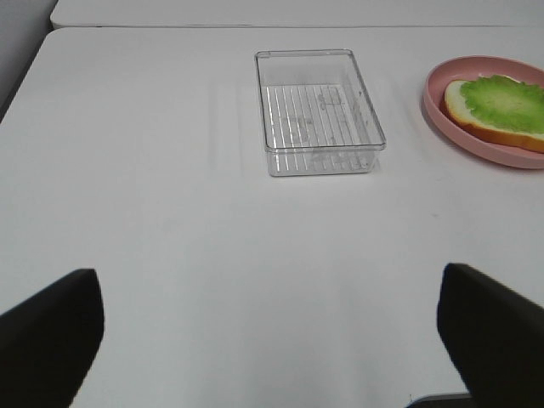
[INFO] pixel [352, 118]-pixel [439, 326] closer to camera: pixel [439, 326]
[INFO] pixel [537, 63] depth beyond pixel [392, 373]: 11.9 in
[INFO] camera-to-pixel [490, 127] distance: 19.8 in
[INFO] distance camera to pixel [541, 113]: 20.5 in
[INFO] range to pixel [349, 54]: 22.2 in
